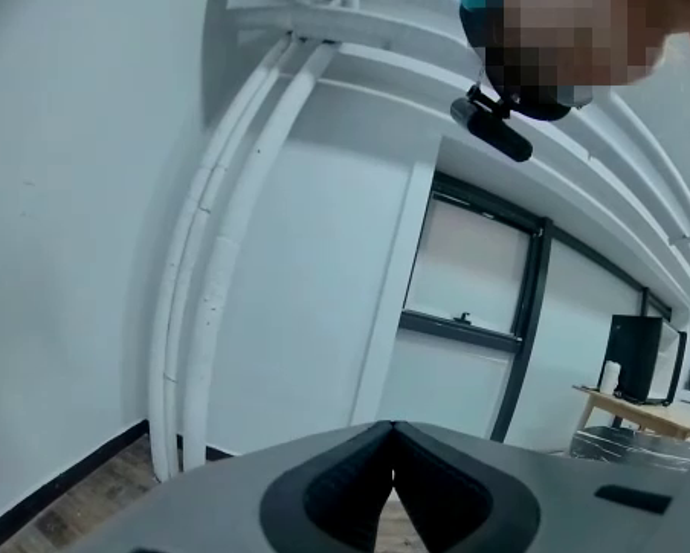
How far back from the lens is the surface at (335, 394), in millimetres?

875 millimetres

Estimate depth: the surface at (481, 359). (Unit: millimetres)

1166 millimetres

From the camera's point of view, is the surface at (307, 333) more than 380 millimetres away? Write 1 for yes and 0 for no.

1

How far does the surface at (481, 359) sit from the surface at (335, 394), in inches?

36.1 inches

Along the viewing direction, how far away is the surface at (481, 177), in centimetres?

115.7 centimetres

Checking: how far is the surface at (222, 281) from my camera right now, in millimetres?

711 millimetres

